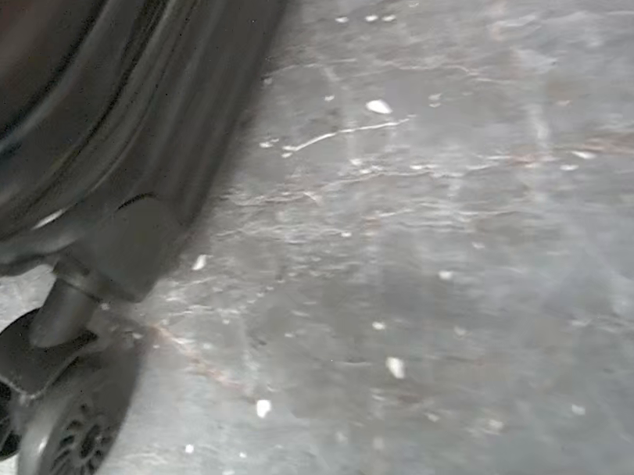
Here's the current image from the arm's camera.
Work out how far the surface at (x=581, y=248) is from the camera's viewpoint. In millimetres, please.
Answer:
Roughly 225 mm.
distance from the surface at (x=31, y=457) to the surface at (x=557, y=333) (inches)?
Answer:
Roughly 7.1 in.
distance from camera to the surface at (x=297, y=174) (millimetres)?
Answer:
Roughly 241 mm.
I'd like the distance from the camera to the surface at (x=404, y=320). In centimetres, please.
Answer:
Roughly 21.8 cm.
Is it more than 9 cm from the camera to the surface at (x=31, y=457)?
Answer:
Yes.
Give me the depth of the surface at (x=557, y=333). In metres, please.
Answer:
Roughly 0.216 m.
